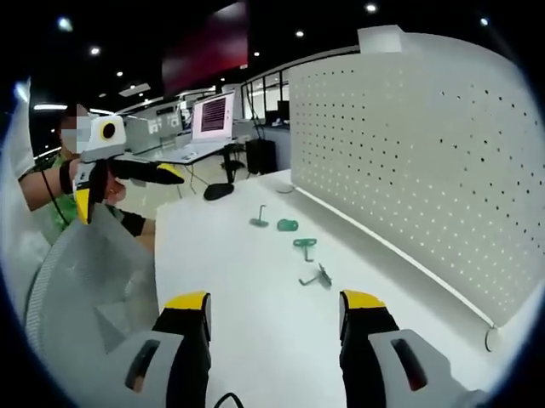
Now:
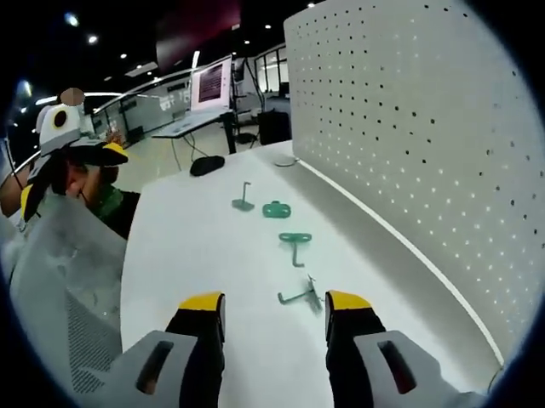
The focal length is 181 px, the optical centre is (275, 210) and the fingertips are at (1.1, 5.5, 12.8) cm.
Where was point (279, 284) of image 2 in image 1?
[298, 273]
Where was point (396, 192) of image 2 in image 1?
[384, 212]
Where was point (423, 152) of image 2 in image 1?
[410, 185]
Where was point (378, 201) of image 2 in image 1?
[372, 221]
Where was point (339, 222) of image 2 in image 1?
[336, 232]
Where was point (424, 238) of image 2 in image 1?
[415, 248]
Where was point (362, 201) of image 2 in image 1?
[355, 219]
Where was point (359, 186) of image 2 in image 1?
[355, 210]
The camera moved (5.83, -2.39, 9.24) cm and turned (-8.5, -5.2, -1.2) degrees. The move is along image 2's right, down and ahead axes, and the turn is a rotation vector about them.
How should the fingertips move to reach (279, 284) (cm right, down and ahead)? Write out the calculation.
Match in image 1: (298, 273)
Lens distortion: small
Without the rotation = (298, 273) rotated by (8.5, 5.2, 1.2) degrees = (313, 245)
Parallax in y = 245 − 284 = -39 px
Pixels from centre = 245 − 210 = 35 px
Depth = (focal length × move down − pixels from centre × move ahead) ÷ parallax = (181 × (-2.39) − 35 × 9.24) ÷ (-39) = (-432.59 − 323.4) ÷ (-39) = -755.99 ÷ (-39) = 19.4 cm
Right of the camera ≈ 0.5 cm
Down from the camera ≈ 8.5 cm
Offset = (right, down, depth) − fingertips = (0.5, 8.5, 19.4) − (1.1, 5.5, 12.8) = (-0.6, 3.0, 6.6) cm
Is that point where the fingertips would close? no
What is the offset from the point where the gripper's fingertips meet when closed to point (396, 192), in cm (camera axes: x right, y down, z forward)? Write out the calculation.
Match in image 1: (384, 212)
Lens distortion: too large to triangulate
Estimated depth ≈ 21.2 cm
Right of the camera ≈ 17.0 cm
Down from the camera ≈ -2.5 cm
Offset = (right, down, depth) − fingertips = (17.0, -2.5, 21.2) − (1.1, 5.5, 12.8) = (15.9, -8.0, 8.4) cm
Is that point where the fingertips would close? no
